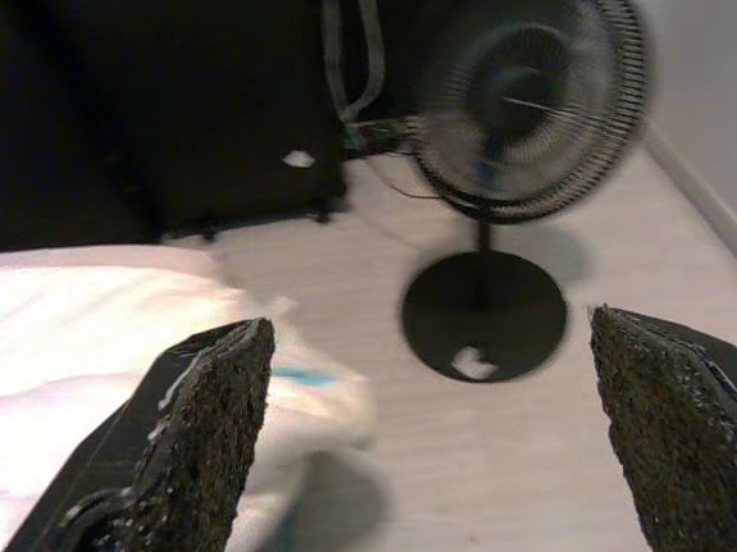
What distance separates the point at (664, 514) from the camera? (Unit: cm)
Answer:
around 7.8 cm
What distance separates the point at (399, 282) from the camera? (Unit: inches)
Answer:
around 39.5 in
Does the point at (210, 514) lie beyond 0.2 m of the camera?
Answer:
no
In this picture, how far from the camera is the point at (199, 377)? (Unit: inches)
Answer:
around 2.9 in
